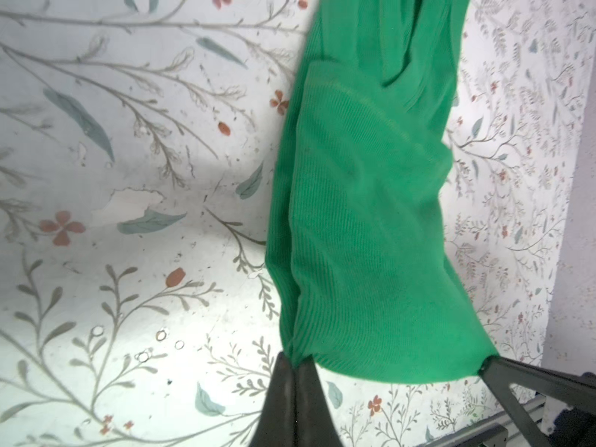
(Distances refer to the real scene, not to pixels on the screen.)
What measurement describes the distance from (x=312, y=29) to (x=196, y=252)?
15.6 centimetres

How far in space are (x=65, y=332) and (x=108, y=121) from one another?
9.5 centimetres

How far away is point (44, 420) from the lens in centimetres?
11.6

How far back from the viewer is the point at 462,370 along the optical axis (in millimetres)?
171

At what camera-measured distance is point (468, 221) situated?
301 millimetres

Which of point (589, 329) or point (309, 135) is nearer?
point (309, 135)

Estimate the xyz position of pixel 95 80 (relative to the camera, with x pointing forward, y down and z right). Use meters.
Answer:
(0.115, -0.062, -0.094)

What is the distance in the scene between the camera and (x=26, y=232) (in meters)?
0.11

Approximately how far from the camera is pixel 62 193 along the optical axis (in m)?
0.11

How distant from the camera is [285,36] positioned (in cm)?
16.1

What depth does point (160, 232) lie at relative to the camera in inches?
5.27

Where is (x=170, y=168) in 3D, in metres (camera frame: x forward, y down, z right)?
(0.134, -0.027, -0.068)

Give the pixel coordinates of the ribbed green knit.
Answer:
(361, 200)

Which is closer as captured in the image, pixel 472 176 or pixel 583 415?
pixel 583 415

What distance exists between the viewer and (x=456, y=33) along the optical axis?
249mm

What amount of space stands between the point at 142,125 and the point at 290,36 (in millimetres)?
106

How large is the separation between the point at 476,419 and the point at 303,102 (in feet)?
1.52

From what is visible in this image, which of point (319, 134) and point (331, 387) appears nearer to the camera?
point (319, 134)
